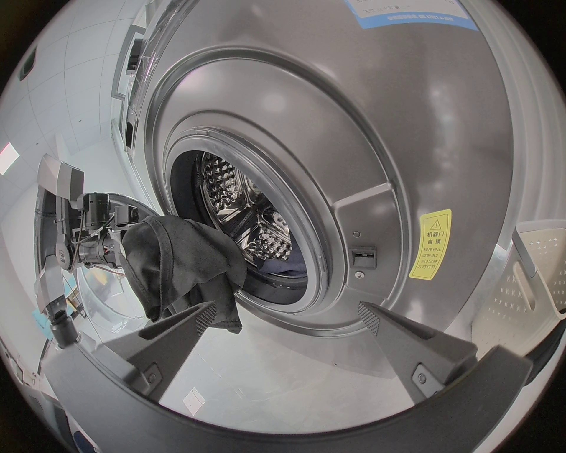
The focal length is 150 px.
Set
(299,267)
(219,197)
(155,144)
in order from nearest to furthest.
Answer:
(155,144) < (299,267) < (219,197)

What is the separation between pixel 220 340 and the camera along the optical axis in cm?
53.7

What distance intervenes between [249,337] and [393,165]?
69.0cm

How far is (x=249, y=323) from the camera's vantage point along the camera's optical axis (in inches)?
19.68

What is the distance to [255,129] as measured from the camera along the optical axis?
0.330ft

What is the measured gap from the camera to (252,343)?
49.6cm

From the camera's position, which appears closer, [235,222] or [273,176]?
[273,176]

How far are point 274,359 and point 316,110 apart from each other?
63.1 centimetres

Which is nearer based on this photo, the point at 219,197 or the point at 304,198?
the point at 304,198

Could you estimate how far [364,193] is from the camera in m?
0.084

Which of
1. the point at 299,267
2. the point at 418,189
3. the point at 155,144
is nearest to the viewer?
the point at 418,189

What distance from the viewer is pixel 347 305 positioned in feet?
0.495

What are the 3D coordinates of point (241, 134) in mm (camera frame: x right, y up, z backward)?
(-33, 73, -108)

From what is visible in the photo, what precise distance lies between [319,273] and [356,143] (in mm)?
117

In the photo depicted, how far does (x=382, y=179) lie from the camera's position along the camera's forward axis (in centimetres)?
7.2

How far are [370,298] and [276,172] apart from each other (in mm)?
141

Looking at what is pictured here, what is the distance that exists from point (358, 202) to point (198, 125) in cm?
16.1

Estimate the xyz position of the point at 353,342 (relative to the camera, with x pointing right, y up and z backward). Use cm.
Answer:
(10.7, -17.7, -18.5)

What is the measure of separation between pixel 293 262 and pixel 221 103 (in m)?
0.310

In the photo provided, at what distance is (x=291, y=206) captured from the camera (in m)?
0.117

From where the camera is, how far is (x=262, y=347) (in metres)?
0.472

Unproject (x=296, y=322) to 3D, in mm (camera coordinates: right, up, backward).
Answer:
(26, -180, -256)
